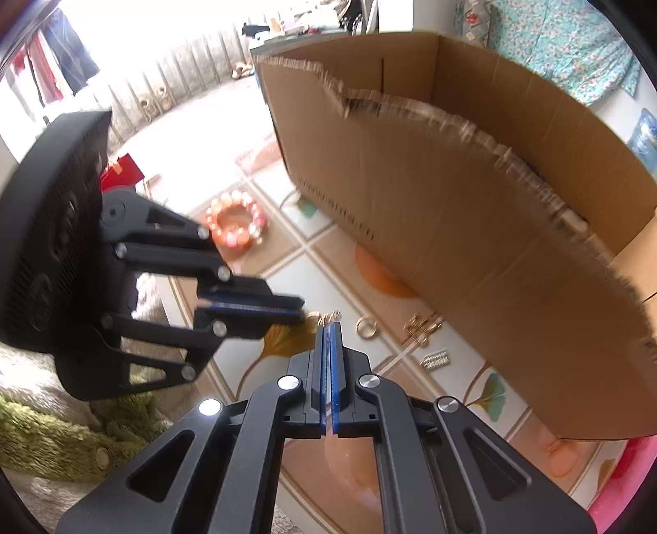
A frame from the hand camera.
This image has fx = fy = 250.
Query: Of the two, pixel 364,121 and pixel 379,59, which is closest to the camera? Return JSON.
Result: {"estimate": "pixel 364,121"}
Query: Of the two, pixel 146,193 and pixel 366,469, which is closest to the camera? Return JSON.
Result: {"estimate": "pixel 366,469"}
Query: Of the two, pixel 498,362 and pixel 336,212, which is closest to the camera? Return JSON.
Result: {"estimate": "pixel 498,362"}
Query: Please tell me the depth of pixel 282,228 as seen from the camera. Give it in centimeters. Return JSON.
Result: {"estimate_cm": 18.4}
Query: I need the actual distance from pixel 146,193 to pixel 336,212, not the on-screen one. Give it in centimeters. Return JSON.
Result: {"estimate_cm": 22.8}
